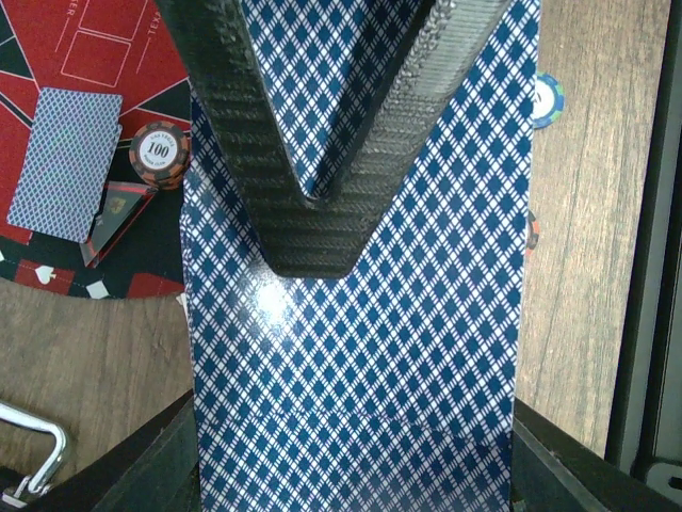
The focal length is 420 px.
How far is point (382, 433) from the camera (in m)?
0.070
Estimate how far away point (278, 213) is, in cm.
7.0
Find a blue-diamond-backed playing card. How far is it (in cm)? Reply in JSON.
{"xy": [77, 128], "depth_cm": 28.6}
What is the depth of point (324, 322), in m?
0.075
